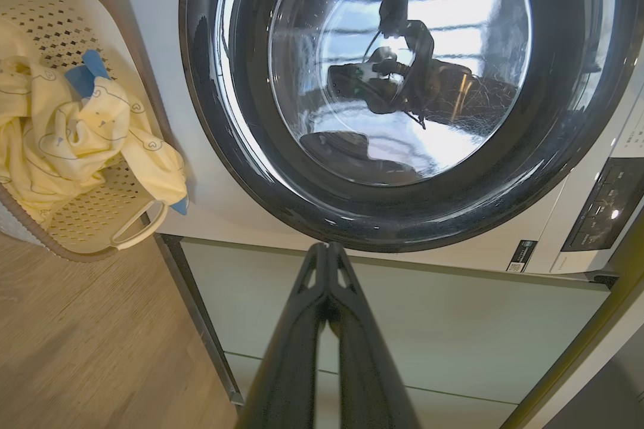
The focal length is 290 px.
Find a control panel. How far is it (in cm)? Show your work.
Pixel: (609, 205)
Opposite edges: (582, 251), (637, 157)
Apparent size = sqrt((637 - 582)^2 + (251 - 157)^2) = 109 px
Actual size: about 14.5 cm
Distance from the camera = focal length * actual size / apparent size = 290 * 14.5 / 109 = 38.6 cm
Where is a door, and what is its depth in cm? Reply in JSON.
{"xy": [400, 120], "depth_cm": 38.2}
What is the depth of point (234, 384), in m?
0.924
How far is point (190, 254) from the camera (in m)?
0.610
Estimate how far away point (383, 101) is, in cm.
37.7
